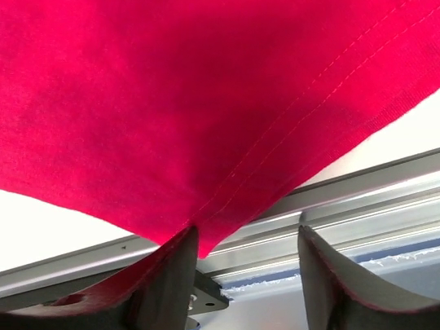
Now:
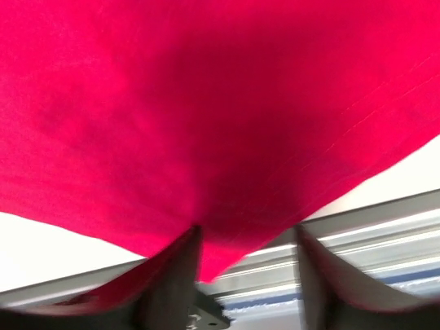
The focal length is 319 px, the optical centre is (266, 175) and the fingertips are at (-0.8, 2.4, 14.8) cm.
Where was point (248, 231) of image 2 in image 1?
[244, 198]
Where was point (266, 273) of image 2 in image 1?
[264, 247]
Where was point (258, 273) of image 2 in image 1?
[256, 247]
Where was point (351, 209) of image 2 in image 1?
[355, 171]
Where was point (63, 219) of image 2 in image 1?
[32, 187]
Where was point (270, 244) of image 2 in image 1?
[267, 213]
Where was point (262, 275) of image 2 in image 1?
[260, 249]
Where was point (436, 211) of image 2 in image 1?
out of view
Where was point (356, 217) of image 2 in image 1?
[360, 181]
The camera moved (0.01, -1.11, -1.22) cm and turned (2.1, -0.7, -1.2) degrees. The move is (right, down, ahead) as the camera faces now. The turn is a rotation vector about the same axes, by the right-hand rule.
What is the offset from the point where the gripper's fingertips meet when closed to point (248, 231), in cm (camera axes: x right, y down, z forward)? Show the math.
Match in image 1: (244, 198)
Lens distortion: small
Without the rotation = (244, 198) rotated by (-2.1, 0.7, 1.2) degrees = (247, 209)
Shift in y = 209 − 231 = -22 px
Pixels from centre = 209 − 175 = 34 px
Depth = (focal length × move down − pixels from centre × move ahead) / shift = (319 × (-1.11) − 34 × (-1.22)) / (-22) = (-354.09 − (-41.48)) / (-22) = -312.61 / (-22) = 14.2 cm
Right of the camera = (x − centre x) × depth / focal length = (248 − 266) × 14.2 / 319 = -0.8 cm
Down from the camera = (y − centre y) × depth / focal length = (231 − 175) × 14.2 / 319 = 2.5 cm
From the fingertips = (right, down, depth) − fingertips = (-0.8, 2.5, 14.2) − (-0.8, 2.4, 14.8) = (0.0, 0.1, -0.6) cm
If I closed now, would that point be between the fingertips? yes
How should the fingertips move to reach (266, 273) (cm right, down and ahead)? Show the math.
Match in image 1: (264, 247)
Lens distortion: small
Without the rotation = (264, 247) rotated by (-2.1, 0.7, 1.2) degrees = (266, 259)
Shift in y = 259 − 273 = -14 px
Pixels from centre = 259 − 175 = 84 px
Depth = (focal length × move down − pixels from centre × move ahead) / shift = (319 × (-1.11) − 84 × (-1.22)) / (-14) = (-354.09 − (-102.48)) / (-14) = -251.61 / (-14) = 18.0 cm
Right of the camera = (x − centre x) × depth / focal length = (266 − 266) × 18.0 / 319 = 0.0 cm
Down from the camera = (y − centre y) × depth / focal length = (273 − 175) × 18.0 / 319 = 5.5 cm
From the fingertips = (right, down, depth) − fingertips = (0.0, 5.5, 18.0) − (-0.8, 2.4, 14.8) = (0.8, 3.1, 3.2) cm
If I closed now, would that point be between the fingertips? no
